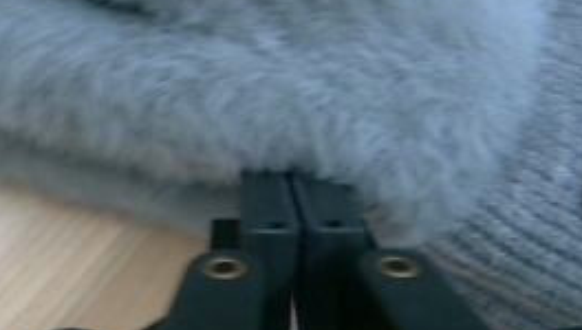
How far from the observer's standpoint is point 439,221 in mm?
103

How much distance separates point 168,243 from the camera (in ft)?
0.361

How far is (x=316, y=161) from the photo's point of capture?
0.099 metres

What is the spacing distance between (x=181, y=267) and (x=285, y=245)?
1.66 inches

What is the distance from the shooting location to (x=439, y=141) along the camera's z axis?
10.1 centimetres

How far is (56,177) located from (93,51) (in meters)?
0.029

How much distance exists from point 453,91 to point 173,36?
0.059m

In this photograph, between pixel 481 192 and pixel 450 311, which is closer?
pixel 450 311

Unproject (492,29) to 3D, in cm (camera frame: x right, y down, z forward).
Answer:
(4.3, -2.9, 10.8)

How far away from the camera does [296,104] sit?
9.7 cm

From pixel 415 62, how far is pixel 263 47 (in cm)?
3.2

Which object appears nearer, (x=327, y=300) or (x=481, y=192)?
(x=327, y=300)

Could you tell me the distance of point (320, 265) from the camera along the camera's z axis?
3.24 inches

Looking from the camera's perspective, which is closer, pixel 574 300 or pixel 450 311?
pixel 450 311

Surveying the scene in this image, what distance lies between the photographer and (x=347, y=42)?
0.103 meters

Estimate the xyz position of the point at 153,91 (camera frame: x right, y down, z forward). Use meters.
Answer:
(-0.027, -0.014, 0.093)

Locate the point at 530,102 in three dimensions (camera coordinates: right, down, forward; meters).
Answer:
(0.052, -0.013, 0.110)

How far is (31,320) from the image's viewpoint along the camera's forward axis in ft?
0.332

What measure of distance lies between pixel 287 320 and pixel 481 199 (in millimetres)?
50

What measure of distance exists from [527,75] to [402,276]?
6.3 cm

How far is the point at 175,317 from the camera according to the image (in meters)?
0.062
